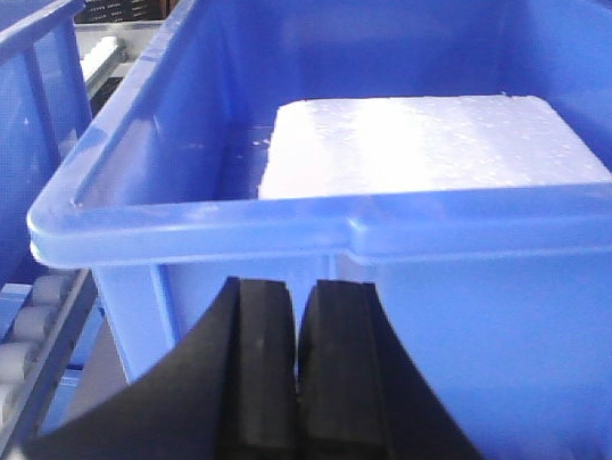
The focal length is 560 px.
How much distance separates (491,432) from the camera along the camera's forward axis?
0.927ft

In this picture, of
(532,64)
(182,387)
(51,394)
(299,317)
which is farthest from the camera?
(532,64)

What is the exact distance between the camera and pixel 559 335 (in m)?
0.24

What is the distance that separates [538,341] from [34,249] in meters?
0.20

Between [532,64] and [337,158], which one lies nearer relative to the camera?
[337,158]

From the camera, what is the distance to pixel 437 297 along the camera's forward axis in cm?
22.6

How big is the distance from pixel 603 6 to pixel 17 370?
1.631 feet

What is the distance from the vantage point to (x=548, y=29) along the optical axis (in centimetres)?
51.5

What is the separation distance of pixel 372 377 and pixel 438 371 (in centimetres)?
17.9

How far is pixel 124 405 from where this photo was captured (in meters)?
0.07

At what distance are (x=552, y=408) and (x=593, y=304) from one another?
6.6 centimetres

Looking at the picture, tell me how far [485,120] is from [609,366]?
274 millimetres

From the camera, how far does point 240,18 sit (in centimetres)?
58.6

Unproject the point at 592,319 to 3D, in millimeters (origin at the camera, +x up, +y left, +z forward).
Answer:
(-36, -117, 239)

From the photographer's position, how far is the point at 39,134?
19.17 inches

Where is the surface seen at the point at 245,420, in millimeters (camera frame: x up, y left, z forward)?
(-26, 8, 79)

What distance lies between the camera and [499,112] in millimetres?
498

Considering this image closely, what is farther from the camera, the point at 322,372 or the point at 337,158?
the point at 337,158

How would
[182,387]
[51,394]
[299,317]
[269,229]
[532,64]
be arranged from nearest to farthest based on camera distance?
[182,387] < [269,229] < [299,317] < [51,394] < [532,64]

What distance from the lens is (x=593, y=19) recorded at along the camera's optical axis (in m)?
0.44

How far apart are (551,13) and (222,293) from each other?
1.670 ft

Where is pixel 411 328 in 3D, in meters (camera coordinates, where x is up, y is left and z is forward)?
(-0.040, -0.043, 0.237)

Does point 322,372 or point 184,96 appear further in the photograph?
point 184,96
